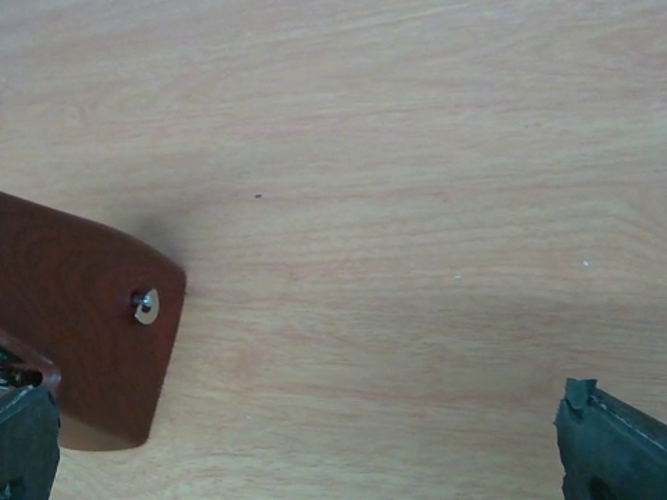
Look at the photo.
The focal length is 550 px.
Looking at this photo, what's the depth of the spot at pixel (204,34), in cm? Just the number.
43.5
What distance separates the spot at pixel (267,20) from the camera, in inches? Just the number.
16.5
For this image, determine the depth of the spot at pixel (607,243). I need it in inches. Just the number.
10.2
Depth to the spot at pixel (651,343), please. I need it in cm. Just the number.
23.6
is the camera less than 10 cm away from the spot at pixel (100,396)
no
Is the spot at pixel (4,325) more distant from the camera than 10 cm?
yes
